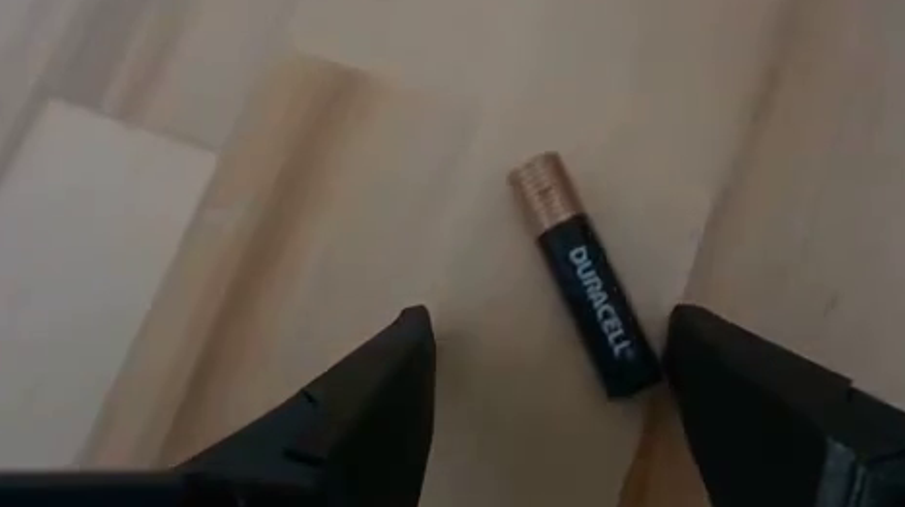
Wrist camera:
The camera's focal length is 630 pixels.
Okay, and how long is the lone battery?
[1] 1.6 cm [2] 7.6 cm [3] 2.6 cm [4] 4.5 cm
4
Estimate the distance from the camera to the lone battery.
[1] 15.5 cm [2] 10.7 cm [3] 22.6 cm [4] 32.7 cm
2
